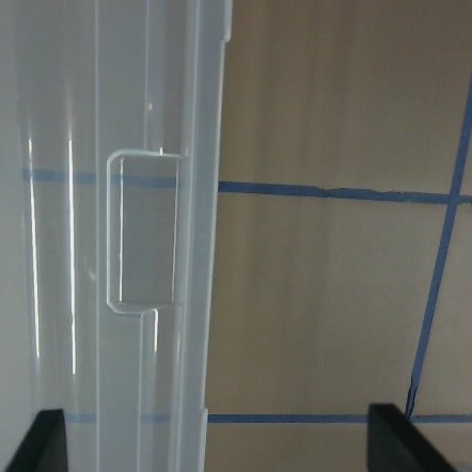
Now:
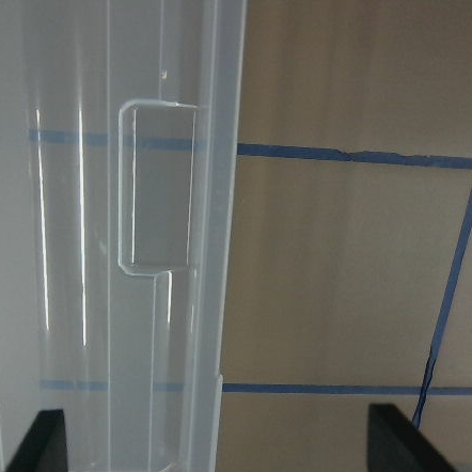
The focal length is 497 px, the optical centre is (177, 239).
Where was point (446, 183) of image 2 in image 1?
[420, 217]
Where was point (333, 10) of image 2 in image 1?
[308, 58]
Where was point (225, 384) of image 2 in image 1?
[211, 416]
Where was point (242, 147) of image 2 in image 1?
[225, 185]
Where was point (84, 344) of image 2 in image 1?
[74, 377]
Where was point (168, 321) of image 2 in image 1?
[154, 357]
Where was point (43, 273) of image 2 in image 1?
[34, 308]
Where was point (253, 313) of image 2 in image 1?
[239, 344]
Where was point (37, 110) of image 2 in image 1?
[30, 151]
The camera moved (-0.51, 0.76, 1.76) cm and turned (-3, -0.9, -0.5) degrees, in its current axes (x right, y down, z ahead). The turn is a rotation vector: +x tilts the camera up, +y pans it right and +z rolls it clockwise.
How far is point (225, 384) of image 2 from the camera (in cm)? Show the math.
Same point in image 1: (211, 416)
Lens distortion: small
Corrected for the turn = (211, 416) rotated by (3, 0.9, 0.5) degrees = (217, 388)
Parallax in x = 217 - 225 = -8 px, too small to triangulate
Estimated depth ≈ 49.9 cm
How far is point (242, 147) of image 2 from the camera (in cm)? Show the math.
Same point in image 1: (225, 185)
Lens distortion: small
Corrected for the turn = (225, 185) rotated by (3, 0.9, 0.5) degrees = (234, 159)
Parallax in y = 159 - 147 = 12 px
Pixels from centre = 159 - 239 = -80 px
Depth = (focal length * move down - pixels from centre * move ahead) / parallax = (497 * 0.76 - (-80) * 1.76) / 12 = (377.72 - (-140.8)) / 12 = 518.52 / 12 = 43.2 cm
